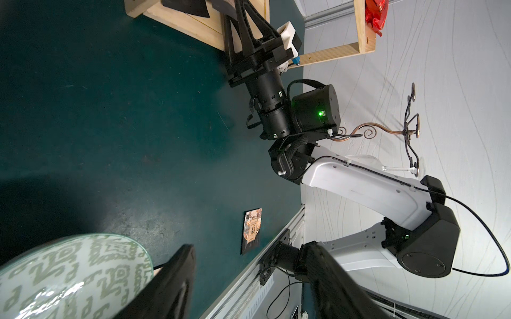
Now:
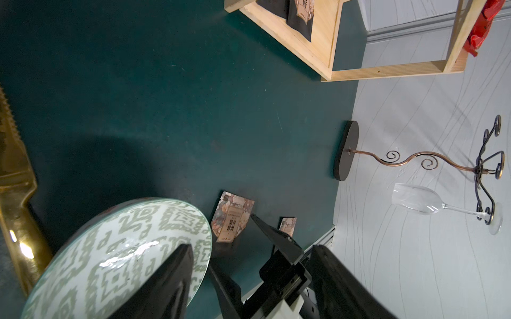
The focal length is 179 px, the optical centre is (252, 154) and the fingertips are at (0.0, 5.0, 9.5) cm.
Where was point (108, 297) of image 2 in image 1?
out of view
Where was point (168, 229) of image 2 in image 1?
[101, 262]
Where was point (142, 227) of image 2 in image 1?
[66, 269]
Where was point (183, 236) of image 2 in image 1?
[121, 264]
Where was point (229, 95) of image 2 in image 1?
[154, 105]
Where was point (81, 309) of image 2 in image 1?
out of view
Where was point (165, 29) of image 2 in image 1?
[47, 46]
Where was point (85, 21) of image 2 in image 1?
out of view
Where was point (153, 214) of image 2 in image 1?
[77, 251]
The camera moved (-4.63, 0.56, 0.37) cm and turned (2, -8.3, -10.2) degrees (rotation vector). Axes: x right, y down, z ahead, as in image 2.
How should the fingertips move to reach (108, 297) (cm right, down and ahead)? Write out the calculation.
In image 1: out of view, so can't triangulate
Estimated depth ≈ 15.1 cm
Right of the camera ≈ -12.2 cm
Down from the camera ≈ 11.4 cm
From the fingertips = (right, down, depth) - fingertips = (-12.2, 11.4, 15.1) - (0.0, 5.0, 9.5) = (-12.2, 6.4, 5.6) cm
Between the fingers? no
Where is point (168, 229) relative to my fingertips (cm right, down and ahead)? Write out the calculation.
In image 1: (101, 262)
Lens distortion: small
With the camera's turn undone = (101, 262) rotated by (-2, 8.3, 10.2) degrees = (124, 234)
Disparity in x = 124 - 168 = -44 px
Pixels from centre = 124 - 252 = -128 px
Depth = (focal length · move right - pixels from centre · move ahead) / disparity = (179 · (-4.63) - (-128) · 0.37) / (-44) = (-828.77 - (-47.36)) / (-44) = -781.41 / (-44) = 17.8 cm
Right of the camera ≈ -8.4 cm
Down from the camera ≈ 7.0 cm
From the fingertips = (right, down, depth) - fingertips = (-8.4, 7.0, 17.8) - (0.0, 5.0, 9.5) = (-8.4, 2.0, 8.3) cm
Between the fingers? no
